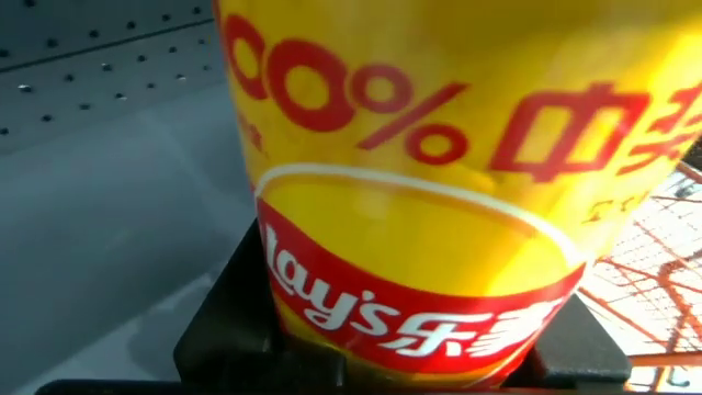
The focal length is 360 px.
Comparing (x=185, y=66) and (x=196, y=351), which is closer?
(x=196, y=351)

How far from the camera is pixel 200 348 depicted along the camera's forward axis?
6.7cm

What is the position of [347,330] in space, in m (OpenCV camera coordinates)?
(0.000, 0.022, 0.061)

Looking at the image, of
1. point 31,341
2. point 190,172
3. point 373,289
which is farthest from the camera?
point 190,172

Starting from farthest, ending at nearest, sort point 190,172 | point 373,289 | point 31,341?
point 190,172 → point 31,341 → point 373,289

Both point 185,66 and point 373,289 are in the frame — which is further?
point 185,66

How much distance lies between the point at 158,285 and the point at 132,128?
4.92 inches

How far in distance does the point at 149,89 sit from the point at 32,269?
154 millimetres

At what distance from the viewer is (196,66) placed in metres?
0.295

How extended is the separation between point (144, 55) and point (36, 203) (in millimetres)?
126

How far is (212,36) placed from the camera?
28.7 cm

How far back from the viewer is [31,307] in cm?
17.8

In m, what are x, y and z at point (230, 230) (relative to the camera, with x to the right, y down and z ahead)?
(-0.074, 0.017, 0.222)

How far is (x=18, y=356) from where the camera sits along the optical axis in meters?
0.166

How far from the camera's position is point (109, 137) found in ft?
0.805

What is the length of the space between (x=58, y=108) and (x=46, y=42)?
0.147ft

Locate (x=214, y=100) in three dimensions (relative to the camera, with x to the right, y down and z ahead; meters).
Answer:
(-0.108, -0.082, 0.284)

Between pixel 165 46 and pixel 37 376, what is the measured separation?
0.738 feet

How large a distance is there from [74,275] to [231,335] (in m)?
0.174

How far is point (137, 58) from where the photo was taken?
0.859 feet

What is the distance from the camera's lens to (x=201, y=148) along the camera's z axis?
25.4 centimetres

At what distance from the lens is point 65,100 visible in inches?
9.73

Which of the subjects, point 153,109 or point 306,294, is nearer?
point 306,294
